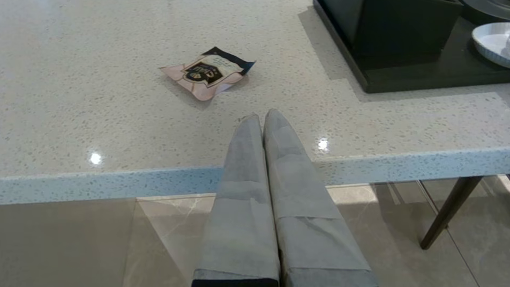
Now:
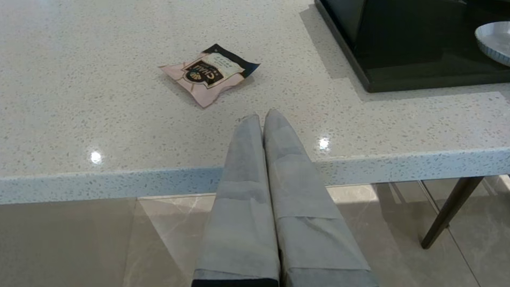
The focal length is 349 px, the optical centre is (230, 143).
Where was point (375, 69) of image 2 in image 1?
[373, 70]
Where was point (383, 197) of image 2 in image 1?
[382, 198]
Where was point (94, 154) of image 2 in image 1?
[94, 154]
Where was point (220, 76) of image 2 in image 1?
[220, 75]
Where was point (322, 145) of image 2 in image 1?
[321, 145]
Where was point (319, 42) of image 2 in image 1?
[318, 43]
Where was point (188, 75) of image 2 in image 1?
[188, 75]
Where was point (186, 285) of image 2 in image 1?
[186, 286]
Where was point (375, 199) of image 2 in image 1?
[374, 200]
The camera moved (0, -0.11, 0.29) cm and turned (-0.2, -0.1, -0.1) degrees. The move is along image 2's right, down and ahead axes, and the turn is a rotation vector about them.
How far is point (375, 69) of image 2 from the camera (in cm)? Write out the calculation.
Match in image 1: (373, 70)
Lens distortion: small
With the camera's turn undone = (373, 70) rotated by (0.2, 0.1, 0.1) degrees = (374, 69)
Disparity in x = 374 - 375 = -1 px, too small to triangulate
Estimated depth: about 40.6 cm
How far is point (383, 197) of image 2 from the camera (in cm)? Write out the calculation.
Match in image 1: (382, 198)
Lens distortion: small
With the camera's turn undone = (382, 198) rotated by (0.2, 0.1, 0.1) degrees = (383, 197)
Disparity in x = 383 - 383 = 0 px, too small to triangulate
Estimated depth: about 132.7 cm
